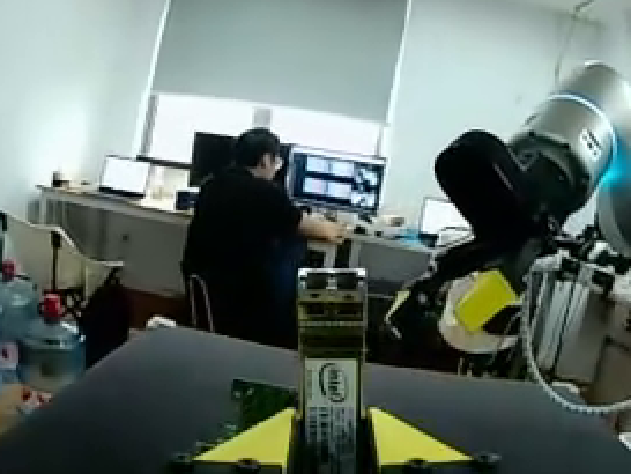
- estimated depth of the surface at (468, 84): 294.7 centimetres.
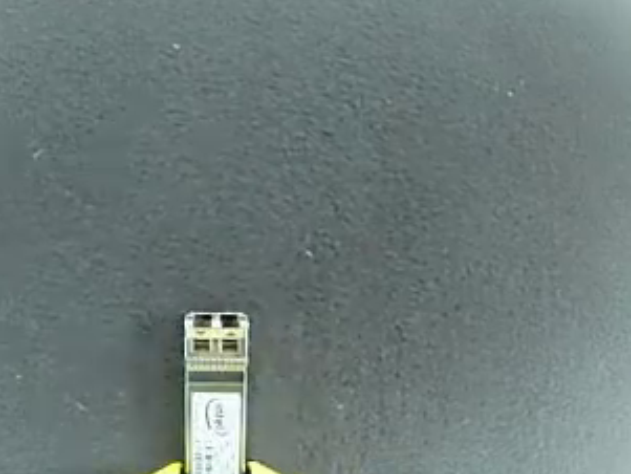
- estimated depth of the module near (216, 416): 9.4 centimetres.
